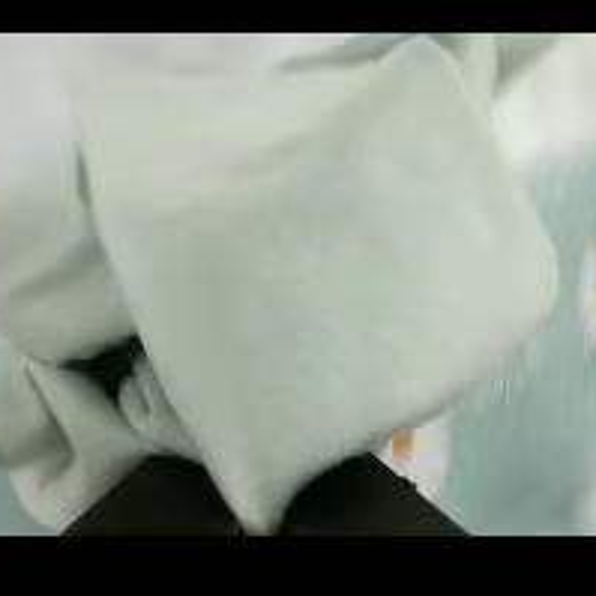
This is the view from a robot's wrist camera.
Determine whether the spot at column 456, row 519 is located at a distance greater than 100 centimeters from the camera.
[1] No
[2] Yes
[1]

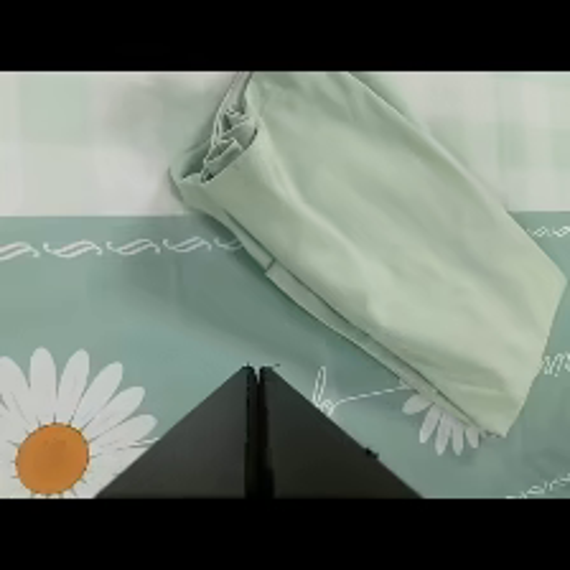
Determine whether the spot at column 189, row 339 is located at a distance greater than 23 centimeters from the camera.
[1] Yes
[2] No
[1]

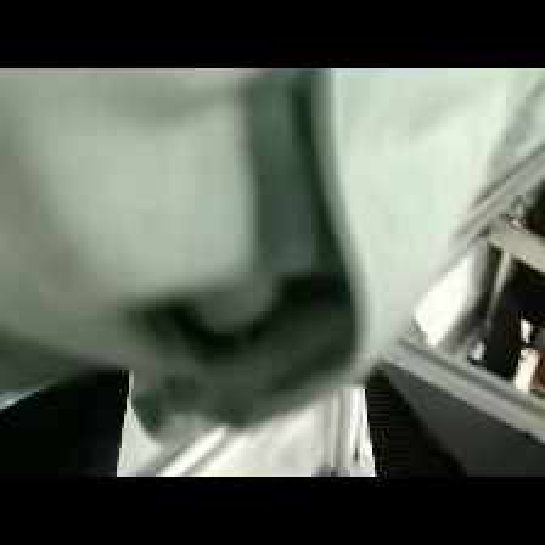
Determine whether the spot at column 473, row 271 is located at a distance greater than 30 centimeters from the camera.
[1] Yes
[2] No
[1]

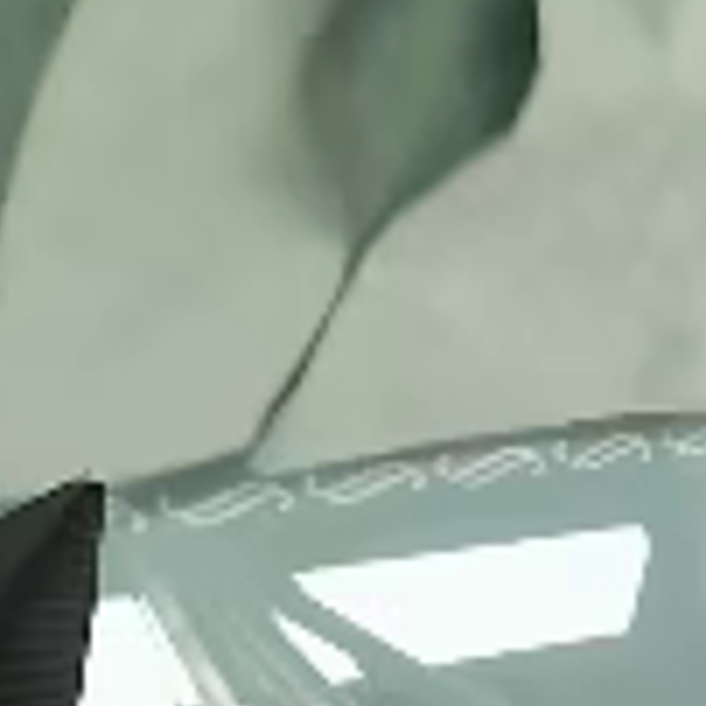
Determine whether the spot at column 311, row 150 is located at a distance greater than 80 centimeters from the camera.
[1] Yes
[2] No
[2]

